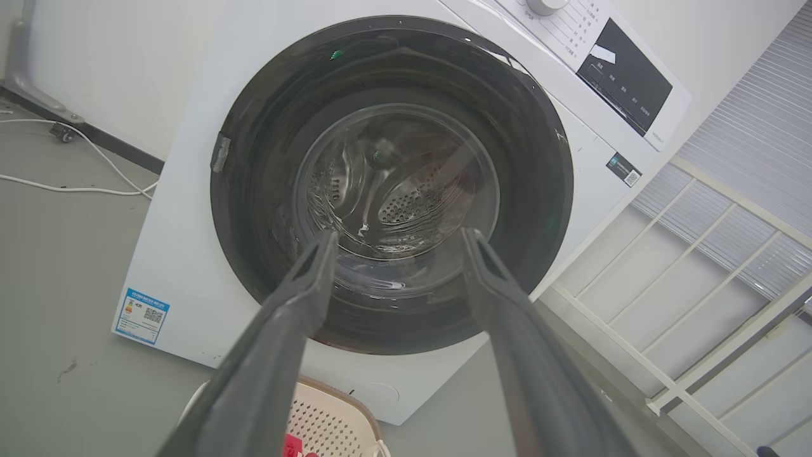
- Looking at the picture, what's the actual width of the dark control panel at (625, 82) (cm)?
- It measures about 8.6 centimetres.
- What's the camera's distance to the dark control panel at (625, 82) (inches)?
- Its depth is about 16.7 inches.
